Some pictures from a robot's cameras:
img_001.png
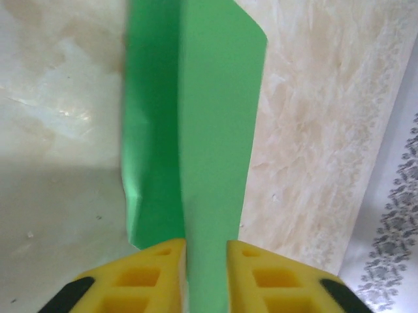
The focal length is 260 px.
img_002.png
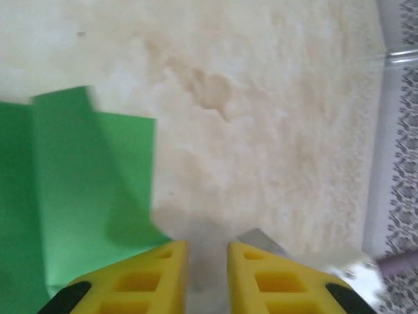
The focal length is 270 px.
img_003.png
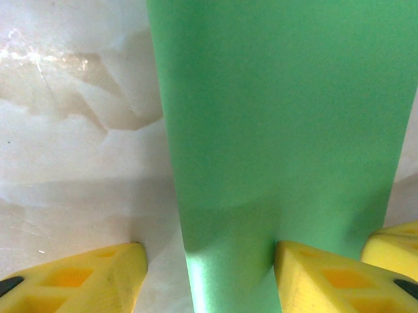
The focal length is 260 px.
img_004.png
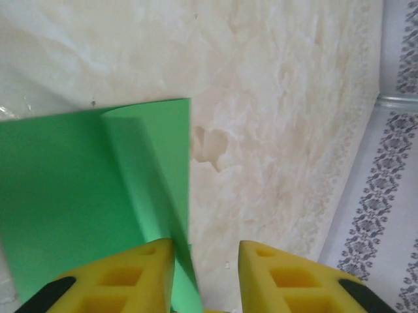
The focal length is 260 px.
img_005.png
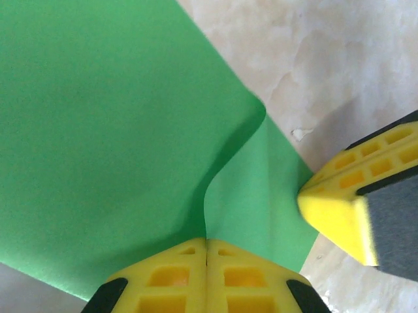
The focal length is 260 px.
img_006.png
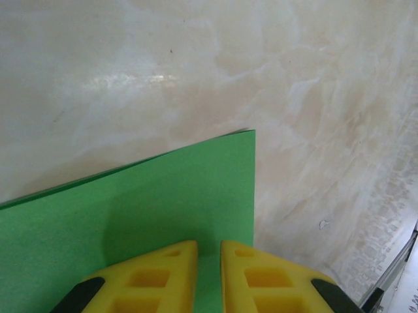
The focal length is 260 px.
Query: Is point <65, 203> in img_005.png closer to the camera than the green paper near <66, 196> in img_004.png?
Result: Yes
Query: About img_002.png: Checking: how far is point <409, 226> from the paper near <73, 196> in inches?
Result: 28.8 in
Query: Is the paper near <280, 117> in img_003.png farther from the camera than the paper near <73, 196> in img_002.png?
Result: No
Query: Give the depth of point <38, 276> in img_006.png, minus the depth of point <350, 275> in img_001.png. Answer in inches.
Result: -21.8 in
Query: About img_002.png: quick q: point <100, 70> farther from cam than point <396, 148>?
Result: No
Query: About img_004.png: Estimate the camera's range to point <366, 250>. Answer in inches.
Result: 25.2 in
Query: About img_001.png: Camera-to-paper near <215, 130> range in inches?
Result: 5.1 in
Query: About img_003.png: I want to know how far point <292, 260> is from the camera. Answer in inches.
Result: 3.0 in
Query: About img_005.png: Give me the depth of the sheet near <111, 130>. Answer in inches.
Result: 3.3 in
